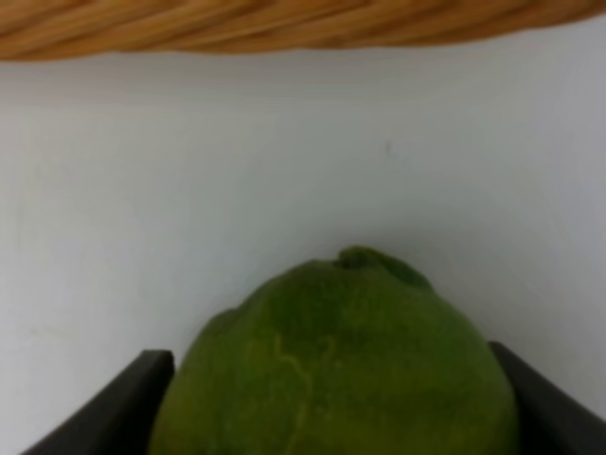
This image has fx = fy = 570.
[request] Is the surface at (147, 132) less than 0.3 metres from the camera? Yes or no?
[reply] Yes
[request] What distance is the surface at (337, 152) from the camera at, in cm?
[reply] 14.7 centimetres
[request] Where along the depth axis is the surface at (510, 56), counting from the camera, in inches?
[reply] 5.7 inches
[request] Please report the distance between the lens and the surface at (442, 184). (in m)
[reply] 0.145 metres
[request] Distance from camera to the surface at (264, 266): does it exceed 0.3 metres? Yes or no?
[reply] No
